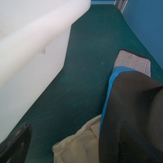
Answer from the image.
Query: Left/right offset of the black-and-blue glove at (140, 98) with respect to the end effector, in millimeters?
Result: Something like 113mm to the right.
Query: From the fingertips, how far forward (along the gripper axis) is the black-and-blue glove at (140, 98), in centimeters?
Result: 6.2cm.
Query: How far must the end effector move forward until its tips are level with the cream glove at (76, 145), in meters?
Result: Around 0.014m to go.
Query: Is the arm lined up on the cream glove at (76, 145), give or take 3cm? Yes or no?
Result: No
